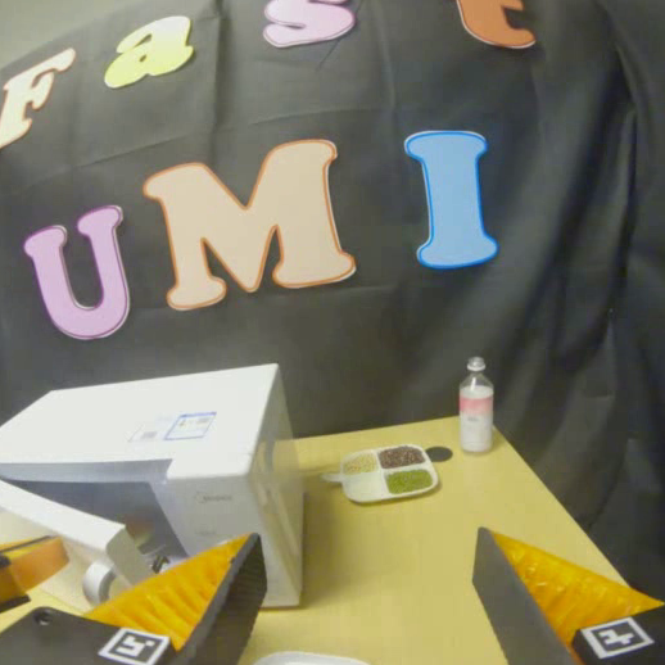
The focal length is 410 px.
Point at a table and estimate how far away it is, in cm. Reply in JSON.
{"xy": [425, 539], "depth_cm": 52.5}
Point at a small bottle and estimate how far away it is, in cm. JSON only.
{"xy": [476, 406], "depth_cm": 68.6}
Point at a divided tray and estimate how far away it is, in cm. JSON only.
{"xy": [387, 473], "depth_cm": 68.8}
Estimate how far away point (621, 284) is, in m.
0.745
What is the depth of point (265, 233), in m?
0.699
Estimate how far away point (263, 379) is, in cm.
53.2
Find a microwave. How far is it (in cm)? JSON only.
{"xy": [155, 449], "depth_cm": 36.5}
